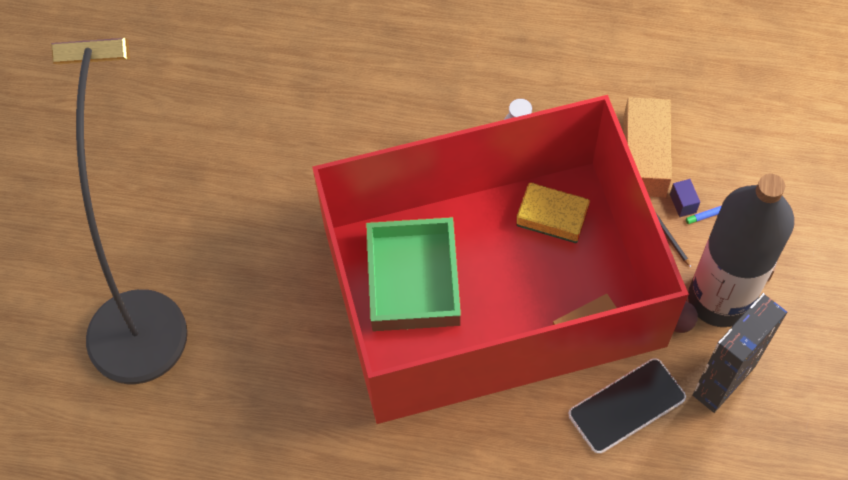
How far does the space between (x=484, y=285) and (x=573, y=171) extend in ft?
0.725

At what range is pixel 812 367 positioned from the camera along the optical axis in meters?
1.657

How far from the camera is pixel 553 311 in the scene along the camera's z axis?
169.9 cm

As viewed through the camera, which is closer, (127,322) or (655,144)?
(127,322)

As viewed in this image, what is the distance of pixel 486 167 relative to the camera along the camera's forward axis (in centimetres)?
172.9

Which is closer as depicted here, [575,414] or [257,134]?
[575,414]

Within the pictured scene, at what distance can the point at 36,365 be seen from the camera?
168.3 cm

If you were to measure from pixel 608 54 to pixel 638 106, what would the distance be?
0.141 metres

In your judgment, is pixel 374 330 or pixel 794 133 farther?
pixel 794 133

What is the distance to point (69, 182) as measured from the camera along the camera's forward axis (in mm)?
1810

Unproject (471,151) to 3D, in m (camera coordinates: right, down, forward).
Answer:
(0.063, -0.118, 1.679)

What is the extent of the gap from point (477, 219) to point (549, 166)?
0.417ft

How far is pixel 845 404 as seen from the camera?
5.359 feet

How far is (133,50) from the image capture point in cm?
191.3

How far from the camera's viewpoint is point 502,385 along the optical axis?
163.3cm

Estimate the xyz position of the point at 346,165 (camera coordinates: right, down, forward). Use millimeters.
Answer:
(-100, -96, 1625)

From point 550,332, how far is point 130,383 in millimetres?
565
